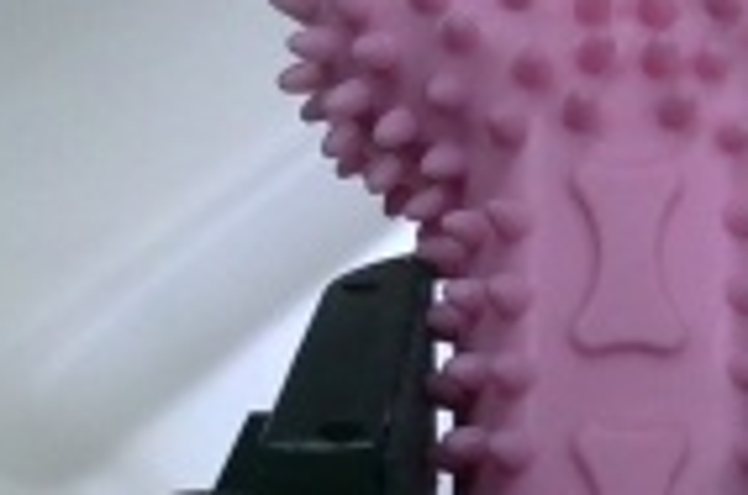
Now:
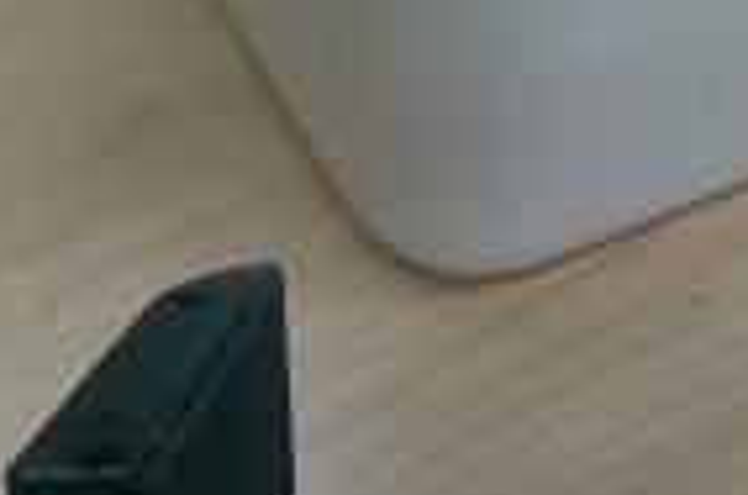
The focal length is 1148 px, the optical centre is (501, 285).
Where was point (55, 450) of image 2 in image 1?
on the gripper
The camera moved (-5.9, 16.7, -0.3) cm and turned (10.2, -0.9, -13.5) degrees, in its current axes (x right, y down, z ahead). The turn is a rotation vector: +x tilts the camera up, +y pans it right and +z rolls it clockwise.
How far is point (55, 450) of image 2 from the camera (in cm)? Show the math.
In image 1: it moves with the camera, so can't triangulate
Depth by eye ≈ 7.1 cm
